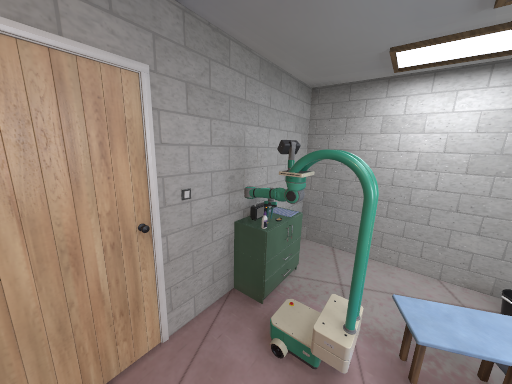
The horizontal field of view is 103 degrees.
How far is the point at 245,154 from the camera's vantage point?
7.052 ft

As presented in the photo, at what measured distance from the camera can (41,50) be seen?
0.918 meters

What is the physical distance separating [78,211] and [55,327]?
0.637m

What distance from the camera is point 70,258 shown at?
1.114m

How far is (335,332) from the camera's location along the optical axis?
1333 mm

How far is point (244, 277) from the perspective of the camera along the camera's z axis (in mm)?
2207

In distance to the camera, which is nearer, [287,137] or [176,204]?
[176,204]

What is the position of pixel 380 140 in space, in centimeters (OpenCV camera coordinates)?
(167.0, -69.1, 275.4)

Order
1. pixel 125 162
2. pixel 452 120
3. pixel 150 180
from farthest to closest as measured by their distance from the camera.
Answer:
1. pixel 452 120
2. pixel 150 180
3. pixel 125 162

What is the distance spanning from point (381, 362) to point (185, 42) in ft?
9.091

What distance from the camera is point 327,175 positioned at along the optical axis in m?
3.248

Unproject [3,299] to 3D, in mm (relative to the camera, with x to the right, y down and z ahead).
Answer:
(-1157, 493, 941)

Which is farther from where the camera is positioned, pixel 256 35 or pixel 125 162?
pixel 256 35

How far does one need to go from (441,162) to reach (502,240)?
101.9cm

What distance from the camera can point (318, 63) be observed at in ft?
7.449

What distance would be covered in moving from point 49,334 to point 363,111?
142.41 inches

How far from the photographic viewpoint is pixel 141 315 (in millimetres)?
1495

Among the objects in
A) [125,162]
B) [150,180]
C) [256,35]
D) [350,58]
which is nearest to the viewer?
[125,162]

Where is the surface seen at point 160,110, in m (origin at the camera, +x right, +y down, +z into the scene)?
(-0.641, -0.547, 1.379)

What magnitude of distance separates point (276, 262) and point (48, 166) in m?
1.911

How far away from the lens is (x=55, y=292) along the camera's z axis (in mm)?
1085

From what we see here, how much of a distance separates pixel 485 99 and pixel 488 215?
1241mm

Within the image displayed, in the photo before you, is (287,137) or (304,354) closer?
(304,354)
